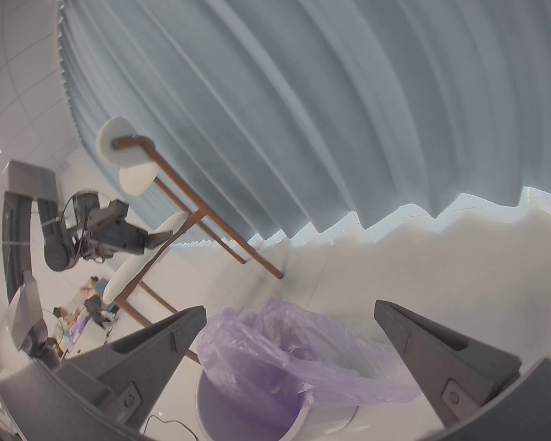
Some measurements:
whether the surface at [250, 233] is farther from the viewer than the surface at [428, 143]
yes

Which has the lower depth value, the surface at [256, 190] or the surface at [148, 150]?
the surface at [148, 150]

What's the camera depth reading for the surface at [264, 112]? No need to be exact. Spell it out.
fifty centimetres

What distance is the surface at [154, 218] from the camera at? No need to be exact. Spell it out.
two hundred nineteen centimetres

